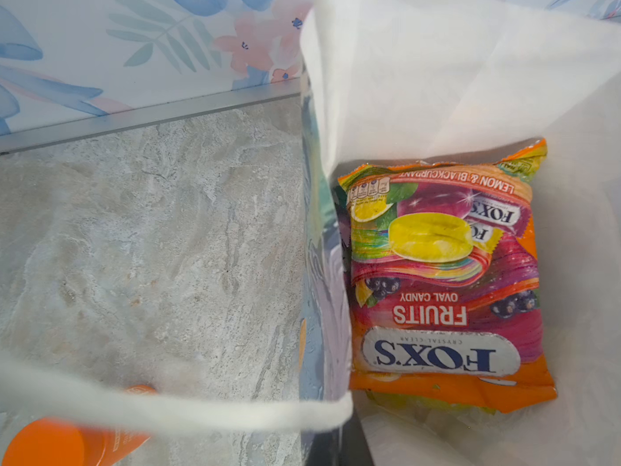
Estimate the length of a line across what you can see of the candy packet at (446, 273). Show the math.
Actual size ≈ 15.1 cm
Edges: (442, 162), (451, 403)
Size in the image = √((451 - 442)² + (403 - 162)²) = 241 px
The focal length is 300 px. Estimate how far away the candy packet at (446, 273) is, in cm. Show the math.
Depth = focal length × actual size / size in the image = 300 × 15.1 / 241 = 18.8 cm
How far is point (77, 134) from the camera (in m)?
0.35
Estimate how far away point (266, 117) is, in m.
0.38
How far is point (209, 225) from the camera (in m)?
0.35
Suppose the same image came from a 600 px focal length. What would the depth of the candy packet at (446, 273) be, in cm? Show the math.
Depth = focal length × actual size / size in the image = 600 × 15.1 / 241 = 37.6 cm
